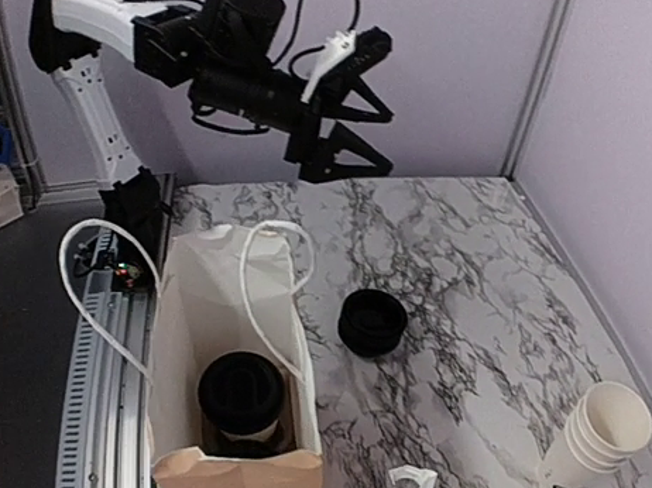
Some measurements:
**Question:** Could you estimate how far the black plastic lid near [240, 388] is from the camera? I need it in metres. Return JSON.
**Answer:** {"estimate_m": 0.460}

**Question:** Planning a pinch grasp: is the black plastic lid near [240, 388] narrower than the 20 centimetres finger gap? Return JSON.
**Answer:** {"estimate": true}

